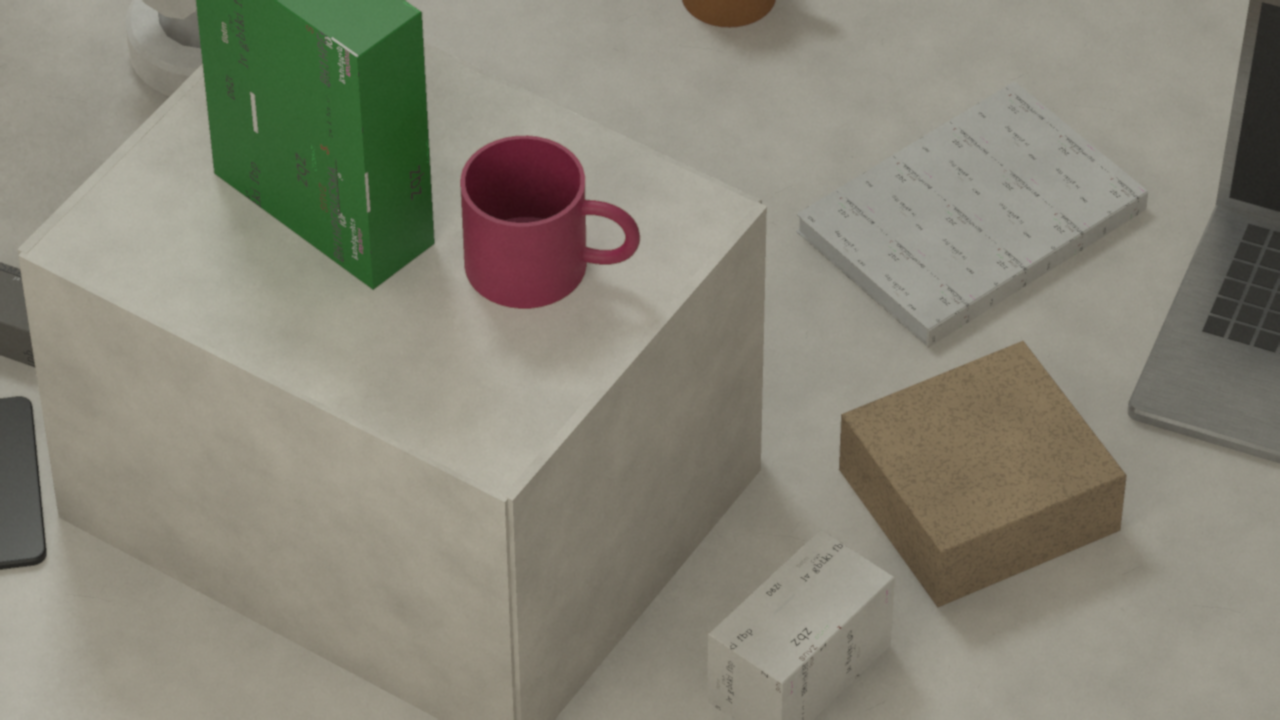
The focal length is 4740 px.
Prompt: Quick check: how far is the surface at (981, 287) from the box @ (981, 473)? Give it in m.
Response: Approx. 0.21 m.

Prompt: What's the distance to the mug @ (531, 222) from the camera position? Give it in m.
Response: Approx. 2.97 m.

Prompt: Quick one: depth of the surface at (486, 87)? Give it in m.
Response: Approx. 3.15 m.

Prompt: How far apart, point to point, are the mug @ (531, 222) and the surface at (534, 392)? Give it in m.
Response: Approx. 0.11 m.

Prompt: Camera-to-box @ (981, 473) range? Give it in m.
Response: Approx. 3.20 m.

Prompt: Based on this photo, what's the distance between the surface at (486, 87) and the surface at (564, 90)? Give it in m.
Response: Approx. 0.37 m.

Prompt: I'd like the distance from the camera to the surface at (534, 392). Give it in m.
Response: Approx. 2.98 m.

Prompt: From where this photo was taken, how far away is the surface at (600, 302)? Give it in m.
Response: Approx. 3.03 m.

